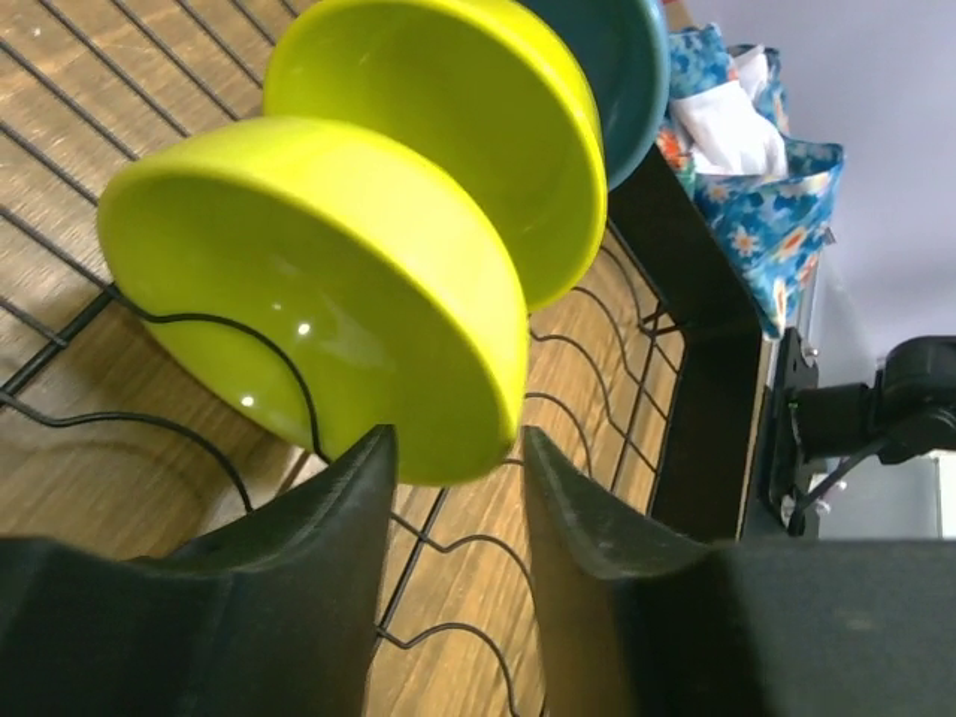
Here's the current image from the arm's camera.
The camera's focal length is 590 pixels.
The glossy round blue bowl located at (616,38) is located 15.5 centimeters from the end effector's fingertips.
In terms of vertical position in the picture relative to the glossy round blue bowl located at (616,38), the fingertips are further down.
